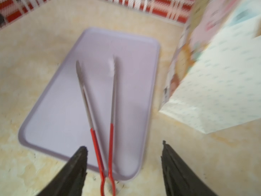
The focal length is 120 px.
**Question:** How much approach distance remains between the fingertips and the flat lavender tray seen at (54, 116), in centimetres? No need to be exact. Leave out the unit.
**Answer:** 16

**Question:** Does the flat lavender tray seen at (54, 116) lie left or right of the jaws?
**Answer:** left

